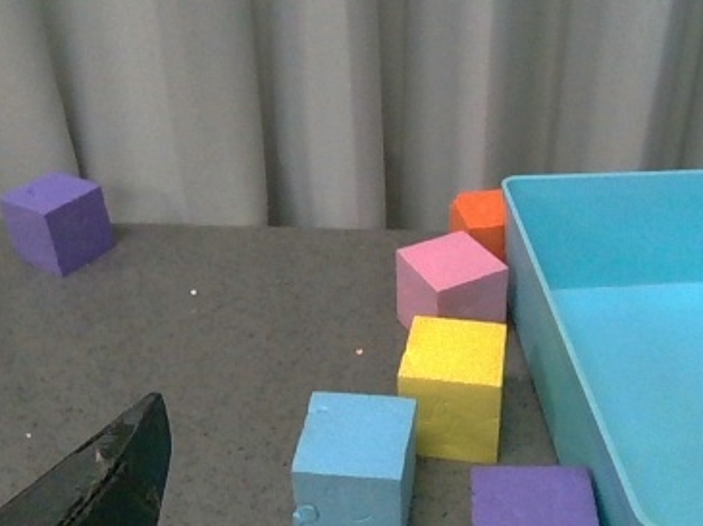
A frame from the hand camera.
1. How far would my fingertips travel in a straight line to get to the yellow cube located at [453, 357]? Use cm. Digits only.
34.9
